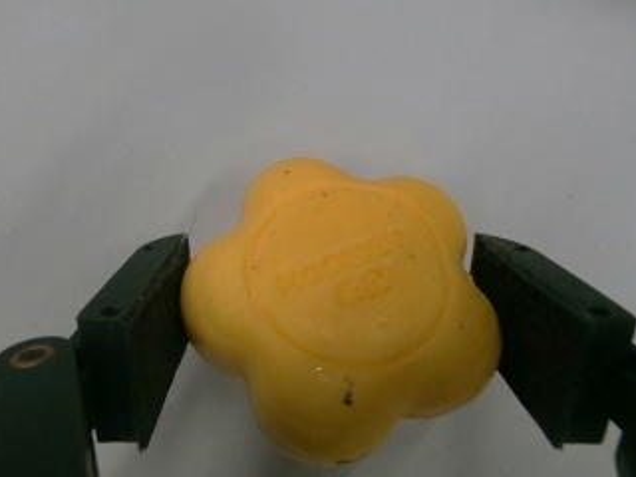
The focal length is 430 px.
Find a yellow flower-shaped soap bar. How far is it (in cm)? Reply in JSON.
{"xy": [338, 313], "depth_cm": 6.9}
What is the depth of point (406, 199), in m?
0.076
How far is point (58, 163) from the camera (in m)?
0.129
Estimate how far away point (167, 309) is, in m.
0.079
